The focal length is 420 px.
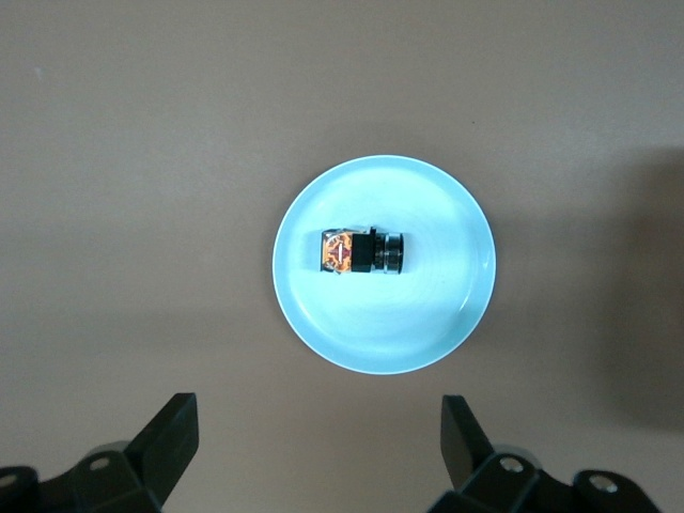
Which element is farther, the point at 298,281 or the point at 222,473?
the point at 222,473

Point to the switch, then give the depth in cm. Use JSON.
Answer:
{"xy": [360, 251], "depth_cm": 33.5}

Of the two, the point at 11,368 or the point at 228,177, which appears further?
the point at 11,368

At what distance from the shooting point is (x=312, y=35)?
0.34 m

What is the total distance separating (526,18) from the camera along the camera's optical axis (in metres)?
0.33

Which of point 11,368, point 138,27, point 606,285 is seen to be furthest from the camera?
point 11,368

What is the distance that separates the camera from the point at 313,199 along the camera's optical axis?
1.147 ft

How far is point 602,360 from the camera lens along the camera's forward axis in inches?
14.75

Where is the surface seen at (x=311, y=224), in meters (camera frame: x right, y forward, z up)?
(-0.029, 0.356, 0.031)

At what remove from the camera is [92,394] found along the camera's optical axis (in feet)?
1.29

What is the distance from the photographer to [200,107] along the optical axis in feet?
1.15

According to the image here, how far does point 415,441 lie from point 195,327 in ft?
0.77

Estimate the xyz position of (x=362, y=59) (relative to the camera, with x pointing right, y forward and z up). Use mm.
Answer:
(14, 340, 166)

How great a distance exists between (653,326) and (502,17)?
11.75 inches

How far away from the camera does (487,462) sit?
10.8 centimetres

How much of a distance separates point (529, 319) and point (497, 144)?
0.513ft

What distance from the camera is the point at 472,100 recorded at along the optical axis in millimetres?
343

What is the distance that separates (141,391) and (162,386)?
2.2cm
